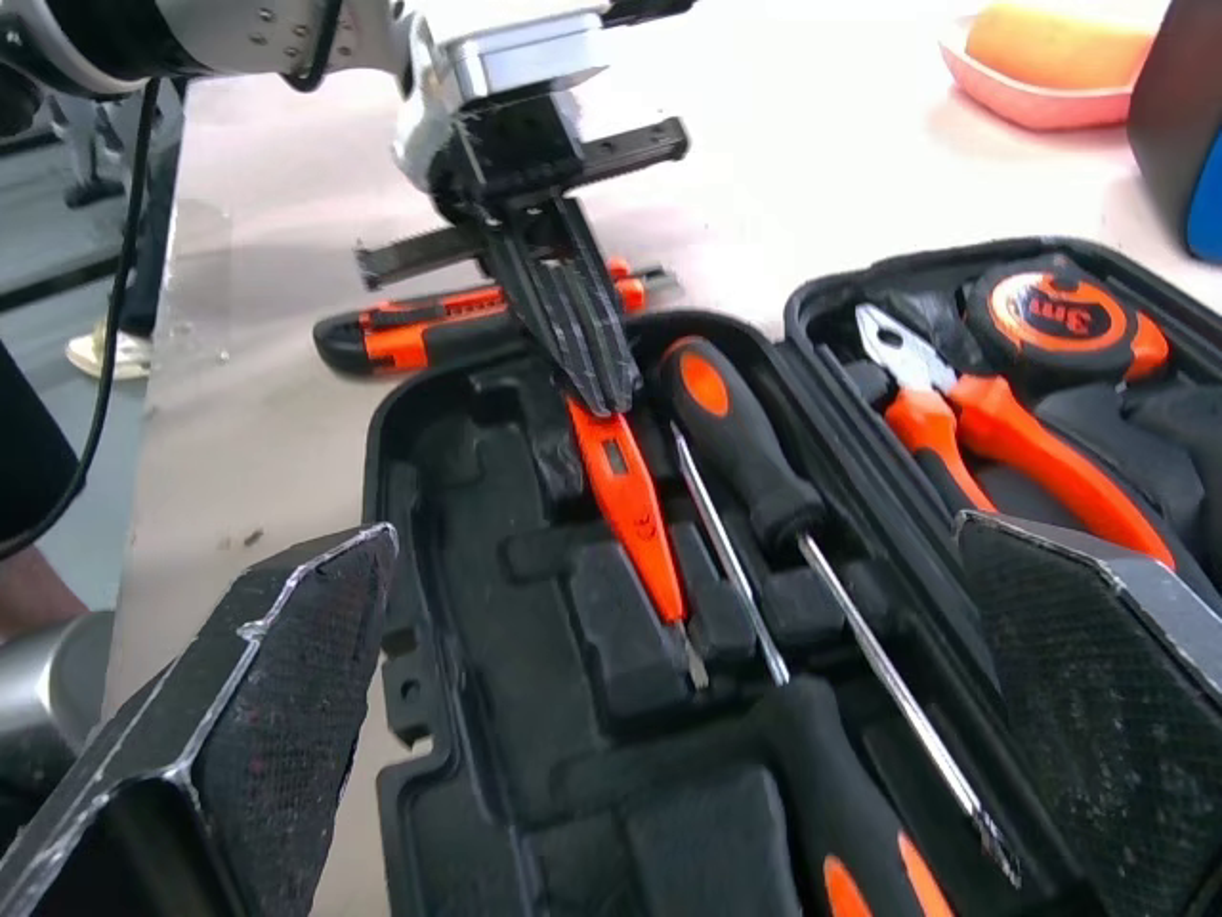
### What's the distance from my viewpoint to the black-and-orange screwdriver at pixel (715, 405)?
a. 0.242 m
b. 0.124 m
a

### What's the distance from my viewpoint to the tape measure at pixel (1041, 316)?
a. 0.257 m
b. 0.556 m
a

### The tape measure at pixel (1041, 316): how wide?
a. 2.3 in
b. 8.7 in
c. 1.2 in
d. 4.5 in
a

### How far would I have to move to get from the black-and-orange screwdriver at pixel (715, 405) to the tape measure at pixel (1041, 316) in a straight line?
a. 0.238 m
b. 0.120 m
b

